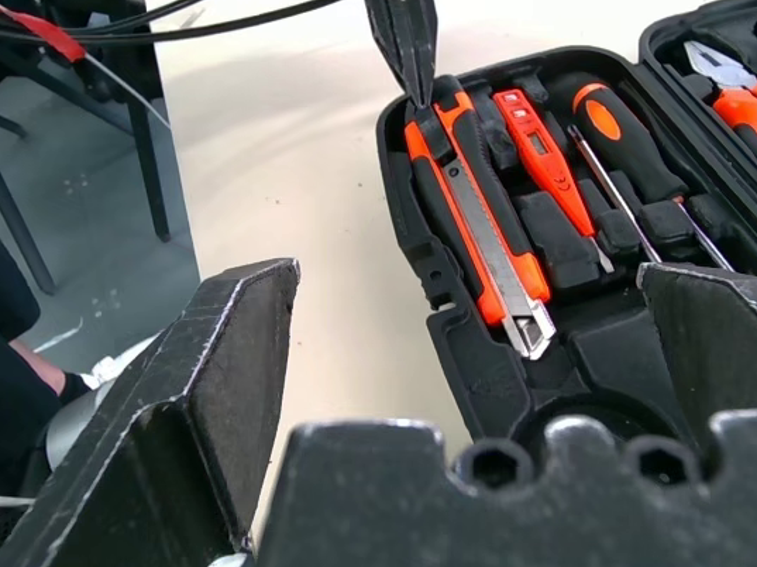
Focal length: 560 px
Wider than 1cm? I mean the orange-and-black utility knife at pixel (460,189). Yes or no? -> Yes
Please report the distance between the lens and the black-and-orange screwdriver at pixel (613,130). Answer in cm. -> Approximately 26.6cm.
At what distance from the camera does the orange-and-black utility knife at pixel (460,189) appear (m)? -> 0.246m or so.
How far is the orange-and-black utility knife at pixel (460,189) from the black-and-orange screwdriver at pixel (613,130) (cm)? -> Straight line: 8.3cm.
